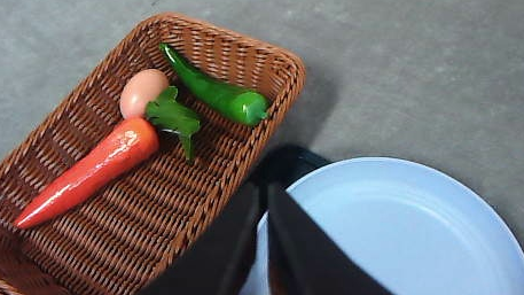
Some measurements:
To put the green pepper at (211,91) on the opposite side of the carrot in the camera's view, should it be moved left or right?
left

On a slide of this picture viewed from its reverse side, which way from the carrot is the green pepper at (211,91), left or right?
left

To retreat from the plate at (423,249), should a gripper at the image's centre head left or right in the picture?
left

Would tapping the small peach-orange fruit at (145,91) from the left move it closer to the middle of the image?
yes

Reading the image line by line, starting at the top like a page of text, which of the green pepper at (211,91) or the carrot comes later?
the carrot

